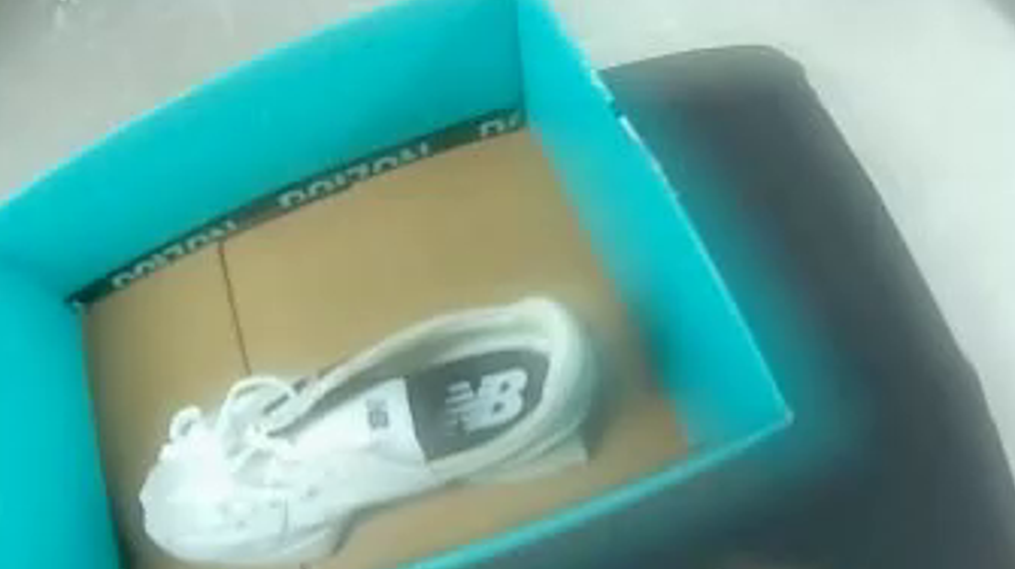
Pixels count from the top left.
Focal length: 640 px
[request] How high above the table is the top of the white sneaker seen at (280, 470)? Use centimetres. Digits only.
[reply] 11.2
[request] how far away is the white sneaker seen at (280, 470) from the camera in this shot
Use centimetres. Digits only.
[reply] 32.0
